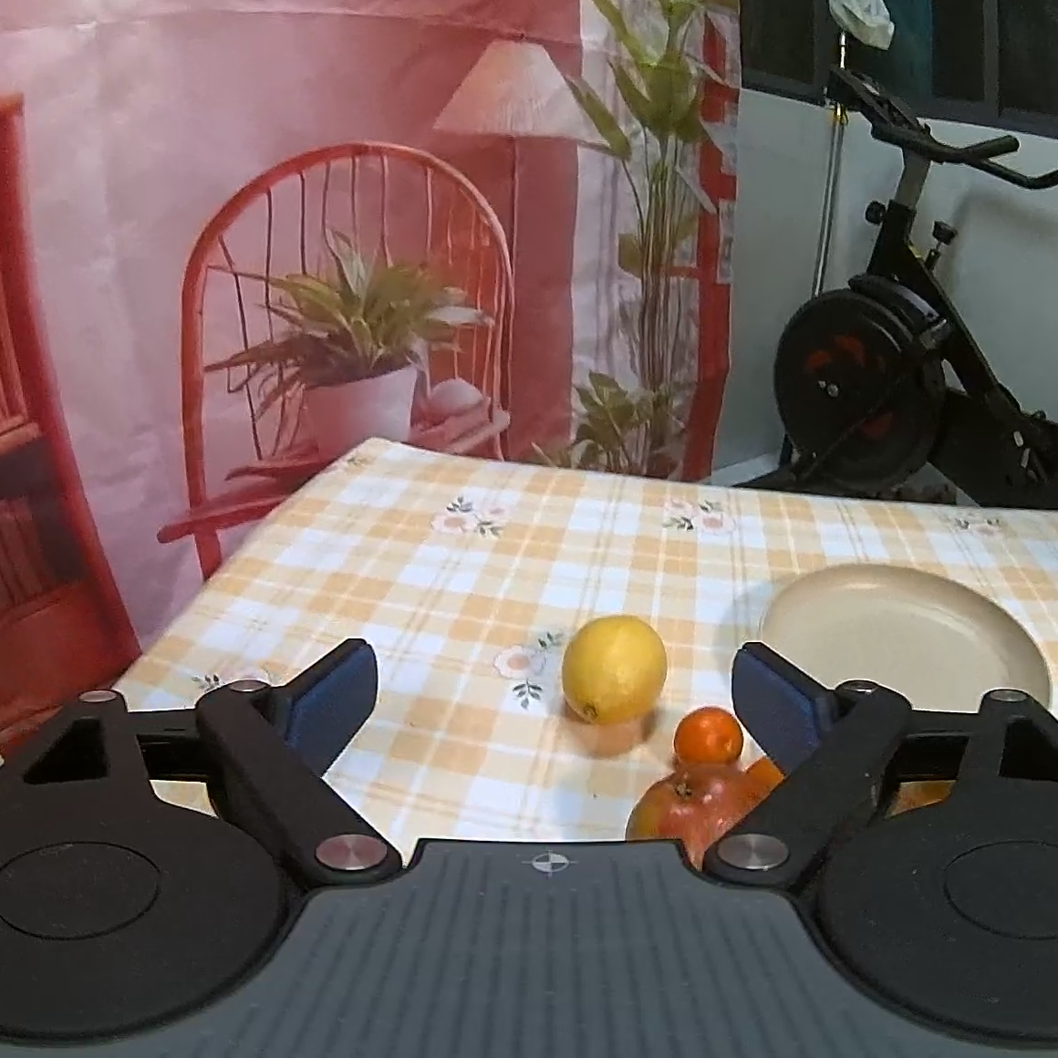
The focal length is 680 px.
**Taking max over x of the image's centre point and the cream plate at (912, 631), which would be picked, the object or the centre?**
the object

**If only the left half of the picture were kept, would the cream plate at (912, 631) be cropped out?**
yes

